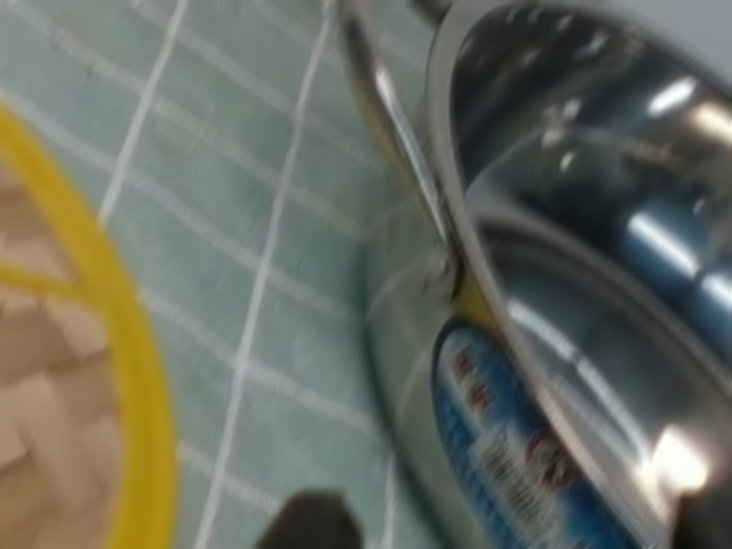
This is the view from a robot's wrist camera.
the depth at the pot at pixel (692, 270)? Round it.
~53 cm

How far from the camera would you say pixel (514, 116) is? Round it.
~48 cm

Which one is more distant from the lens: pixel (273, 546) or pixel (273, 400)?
Pixel (273, 400)

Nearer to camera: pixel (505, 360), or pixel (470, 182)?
Pixel (505, 360)

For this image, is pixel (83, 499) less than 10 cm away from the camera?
No

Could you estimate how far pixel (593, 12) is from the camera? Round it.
~48 cm

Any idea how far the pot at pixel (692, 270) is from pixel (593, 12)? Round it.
~10 cm

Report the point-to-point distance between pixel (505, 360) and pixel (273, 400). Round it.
~7 cm

